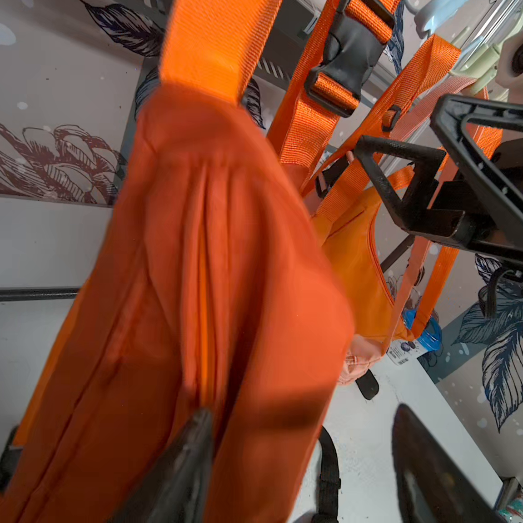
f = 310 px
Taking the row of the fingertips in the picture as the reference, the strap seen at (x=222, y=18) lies above it.
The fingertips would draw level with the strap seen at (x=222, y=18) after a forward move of 10.9 cm.
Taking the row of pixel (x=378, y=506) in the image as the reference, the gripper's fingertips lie above it.
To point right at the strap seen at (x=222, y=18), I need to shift 3.6 cm left and 11.2 cm up.
